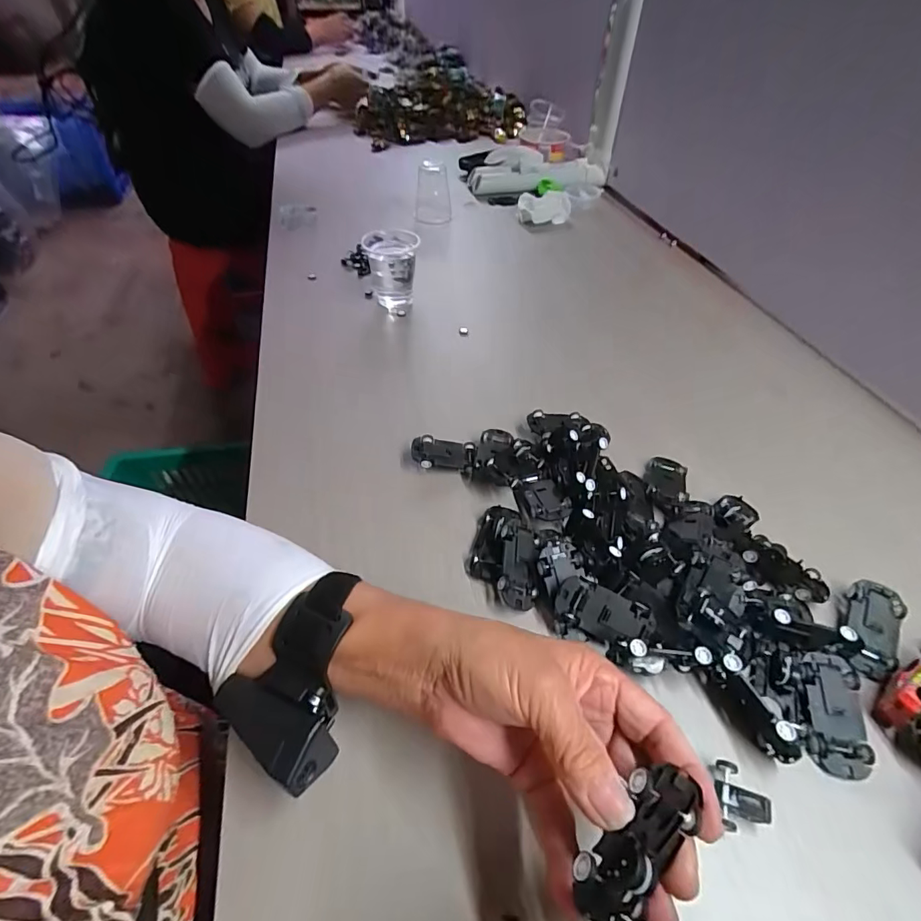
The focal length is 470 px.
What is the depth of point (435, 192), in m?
0.717
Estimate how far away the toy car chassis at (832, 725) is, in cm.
28.0
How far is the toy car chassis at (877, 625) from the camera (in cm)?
31.2
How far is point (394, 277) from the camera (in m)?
0.542
